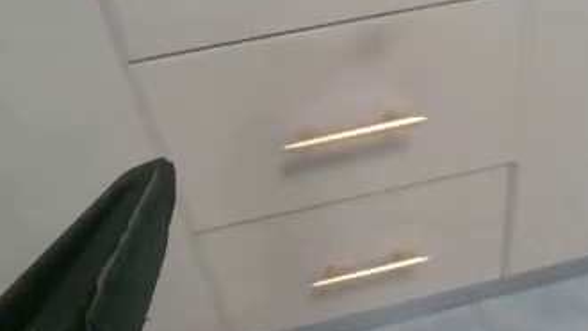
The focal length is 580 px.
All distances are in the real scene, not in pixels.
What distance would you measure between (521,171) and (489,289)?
0.810 feet

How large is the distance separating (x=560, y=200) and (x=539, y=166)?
0.273ft

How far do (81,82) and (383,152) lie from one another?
13.14 inches

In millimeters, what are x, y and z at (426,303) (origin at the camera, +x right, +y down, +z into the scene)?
(211, 219, 897)

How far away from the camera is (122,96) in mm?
604

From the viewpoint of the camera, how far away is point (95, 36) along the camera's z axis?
22.21 inches

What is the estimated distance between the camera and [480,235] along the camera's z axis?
0.80 meters

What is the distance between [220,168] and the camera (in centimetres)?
67.1

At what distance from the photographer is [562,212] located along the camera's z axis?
0.80 meters

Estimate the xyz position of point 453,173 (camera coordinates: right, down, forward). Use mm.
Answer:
(204, 10, 724)

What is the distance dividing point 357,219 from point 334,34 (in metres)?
0.26

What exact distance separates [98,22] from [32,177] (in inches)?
7.74

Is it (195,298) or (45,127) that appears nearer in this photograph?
(45,127)

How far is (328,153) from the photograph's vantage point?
67.9 cm

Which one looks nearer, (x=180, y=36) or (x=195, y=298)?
(x=180, y=36)

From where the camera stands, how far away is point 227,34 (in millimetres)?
579

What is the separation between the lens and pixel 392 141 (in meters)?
0.68

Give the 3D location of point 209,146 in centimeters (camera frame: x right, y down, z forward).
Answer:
(-9.0, -2.0, 65.2)

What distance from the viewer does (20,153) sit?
62.7cm

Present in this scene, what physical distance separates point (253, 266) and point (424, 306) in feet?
0.98

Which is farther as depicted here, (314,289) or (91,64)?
(314,289)
